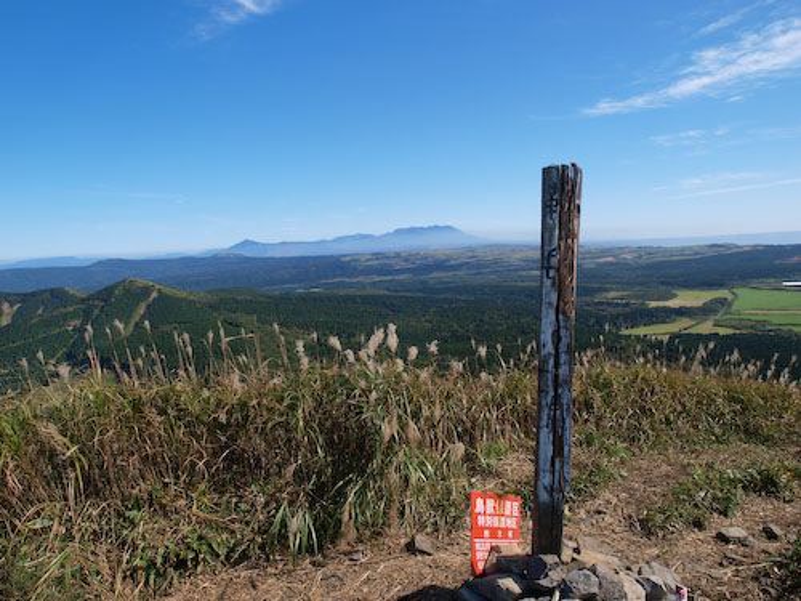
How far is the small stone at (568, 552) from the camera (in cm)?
290.6
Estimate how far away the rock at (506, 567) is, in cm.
292.3
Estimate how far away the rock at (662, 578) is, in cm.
288.7
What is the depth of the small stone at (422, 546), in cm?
355.2
